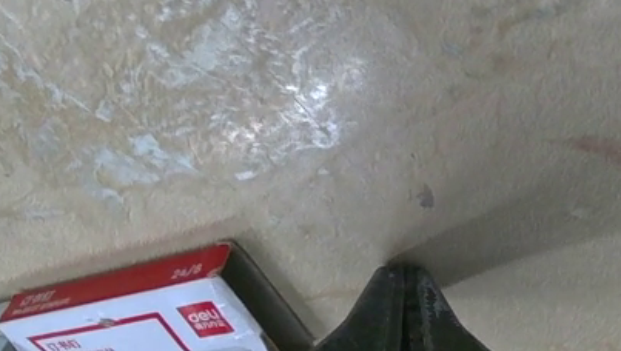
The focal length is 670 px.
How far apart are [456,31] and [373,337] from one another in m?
0.050

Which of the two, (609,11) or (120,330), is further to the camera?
(120,330)

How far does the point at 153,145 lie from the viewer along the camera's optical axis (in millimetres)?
139

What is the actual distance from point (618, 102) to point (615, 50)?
1.0cm

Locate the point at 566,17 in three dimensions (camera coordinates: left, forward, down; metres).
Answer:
(-0.040, 0.101, -0.025)

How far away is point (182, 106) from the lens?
0.430 feet

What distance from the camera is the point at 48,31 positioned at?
5.01 inches

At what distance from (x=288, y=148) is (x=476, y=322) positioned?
62mm

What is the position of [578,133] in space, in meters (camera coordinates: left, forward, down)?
(-0.047, 0.113, -0.008)

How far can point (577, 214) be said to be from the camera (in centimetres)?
12.5

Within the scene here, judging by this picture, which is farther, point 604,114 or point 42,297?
point 42,297

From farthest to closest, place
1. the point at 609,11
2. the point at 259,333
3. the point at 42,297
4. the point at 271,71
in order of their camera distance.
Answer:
the point at 42,297, the point at 259,333, the point at 271,71, the point at 609,11

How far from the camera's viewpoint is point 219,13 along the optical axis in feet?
0.380

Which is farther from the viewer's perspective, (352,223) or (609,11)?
(352,223)

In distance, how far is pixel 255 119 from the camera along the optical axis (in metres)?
0.129

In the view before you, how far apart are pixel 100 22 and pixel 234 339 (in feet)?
0.242

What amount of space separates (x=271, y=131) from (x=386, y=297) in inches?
1.50

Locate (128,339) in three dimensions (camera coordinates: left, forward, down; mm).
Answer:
(42, 165, 39)

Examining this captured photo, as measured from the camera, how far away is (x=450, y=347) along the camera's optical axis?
0.306ft

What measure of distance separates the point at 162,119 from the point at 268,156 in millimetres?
21

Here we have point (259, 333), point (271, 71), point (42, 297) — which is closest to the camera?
point (271, 71)

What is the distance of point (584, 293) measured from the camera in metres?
0.138

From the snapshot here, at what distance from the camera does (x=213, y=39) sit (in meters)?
0.119
